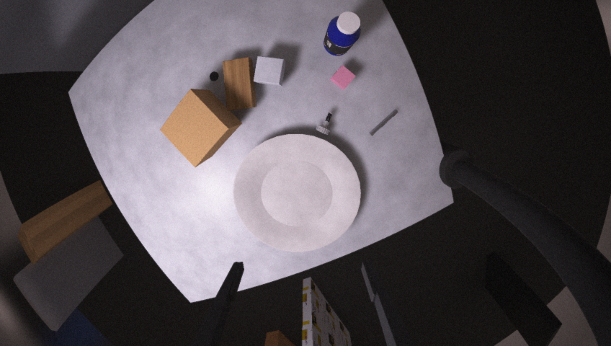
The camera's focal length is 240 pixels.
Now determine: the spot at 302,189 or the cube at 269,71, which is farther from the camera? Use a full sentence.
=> Between the spot at 302,189 and the cube at 269,71, the object deeper in the scene is the spot at 302,189.
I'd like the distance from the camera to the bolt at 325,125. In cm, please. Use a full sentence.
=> The camera sees the bolt at 325,125 at a depth of 41.1 centimeters.
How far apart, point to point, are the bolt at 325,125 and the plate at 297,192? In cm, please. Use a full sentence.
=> As the crow flies, the bolt at 325,125 to the plate at 297,192 is 14.4 centimeters.
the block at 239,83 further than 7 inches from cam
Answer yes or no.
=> Yes
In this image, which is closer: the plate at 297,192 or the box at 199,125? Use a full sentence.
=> Checking the plate at 297,192 against the box at 199,125, the one with less depth is the box.
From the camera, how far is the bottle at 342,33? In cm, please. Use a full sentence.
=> The bottle at 342,33 appears at a camera distance of 28.0 centimeters.
